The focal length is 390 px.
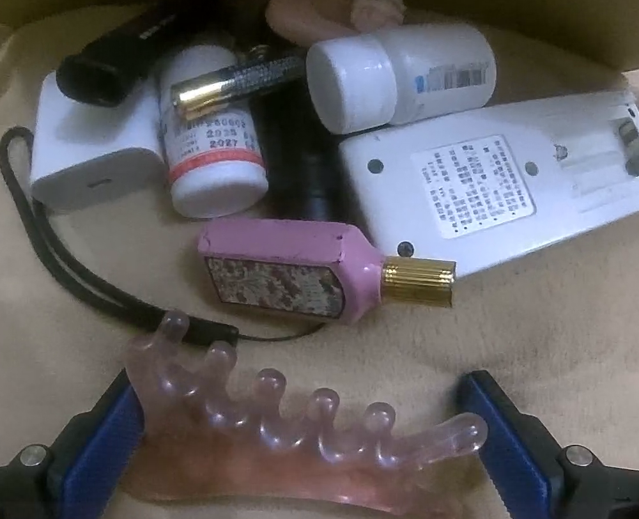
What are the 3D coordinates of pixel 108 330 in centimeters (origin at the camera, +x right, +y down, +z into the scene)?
(-6.0, 2.0, 10.1)

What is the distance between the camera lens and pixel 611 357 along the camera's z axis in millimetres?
98

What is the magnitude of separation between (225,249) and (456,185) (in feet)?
0.201

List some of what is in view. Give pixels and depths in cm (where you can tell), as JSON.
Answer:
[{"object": "white remote control", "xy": [503, 173], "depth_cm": 9.8}, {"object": "white charger block", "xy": [92, 147], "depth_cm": 9.5}, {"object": "pink perfume bottle", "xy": [298, 276], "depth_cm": 9.1}, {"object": "red band", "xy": [216, 158]}, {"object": "white pill bottle", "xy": [400, 77], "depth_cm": 9.2}, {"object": "translucent pink comb-like massager", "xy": [304, 436], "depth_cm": 9.4}]

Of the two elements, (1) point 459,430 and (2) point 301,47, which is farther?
(2) point 301,47

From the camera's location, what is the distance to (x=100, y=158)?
0.096 m

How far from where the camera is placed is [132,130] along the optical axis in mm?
98

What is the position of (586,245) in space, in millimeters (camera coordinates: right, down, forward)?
(84, -5, 104)

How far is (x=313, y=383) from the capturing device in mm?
99

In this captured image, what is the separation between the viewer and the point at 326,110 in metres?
0.099

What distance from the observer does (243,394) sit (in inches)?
3.83

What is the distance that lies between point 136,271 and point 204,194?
0.030 metres

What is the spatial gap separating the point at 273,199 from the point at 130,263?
0.148 ft

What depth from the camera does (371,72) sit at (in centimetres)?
9.0

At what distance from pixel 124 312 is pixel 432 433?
8.9 cm

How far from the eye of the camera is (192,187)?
97 mm
